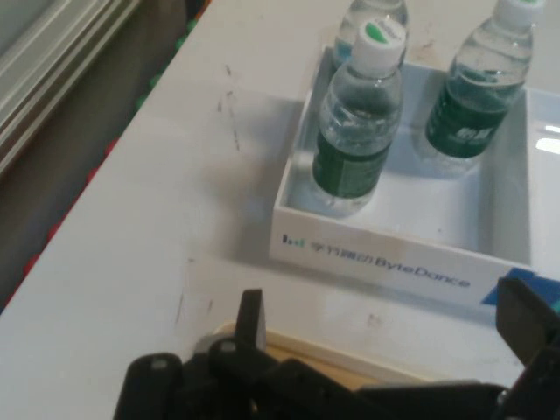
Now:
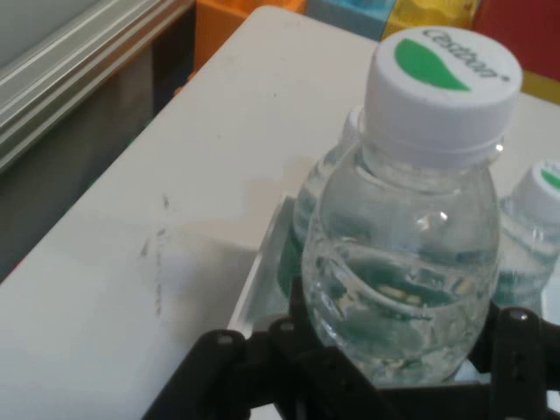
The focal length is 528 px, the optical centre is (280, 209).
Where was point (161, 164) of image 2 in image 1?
[219, 42]
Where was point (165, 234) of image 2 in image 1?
[232, 94]
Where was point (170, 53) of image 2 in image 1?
out of view
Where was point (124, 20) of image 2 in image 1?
out of view
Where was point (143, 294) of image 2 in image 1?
[225, 137]
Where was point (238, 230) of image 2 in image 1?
[288, 87]
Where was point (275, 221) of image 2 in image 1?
[319, 66]
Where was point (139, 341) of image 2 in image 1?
[228, 167]
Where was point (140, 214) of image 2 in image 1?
[210, 82]
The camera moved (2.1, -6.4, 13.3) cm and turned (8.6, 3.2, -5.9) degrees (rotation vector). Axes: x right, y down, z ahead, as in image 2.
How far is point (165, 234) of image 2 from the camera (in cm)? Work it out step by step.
In image 1: (232, 94)
Lens distortion: small
Corrected for the turn = (232, 94) rotated by (-8.6, -3.2, 5.9) degrees = (211, 169)
Parallax in y = 169 − 234 = -65 px
Pixels from centre = 169 − 209 = -40 px
Depth = (focal length × move down − pixels from centre × move ahead) ÷ parallax = (528 × (-6.4) − (-40) × 13.3) ÷ (-65) = (-3379.2 − (-532)) ÷ (-65) = -2847.2 ÷ (-65) = 43.8 cm
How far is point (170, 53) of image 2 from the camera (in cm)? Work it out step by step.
In image 1: out of view, so can't triangulate
Estimated depth ≈ 103.6 cm
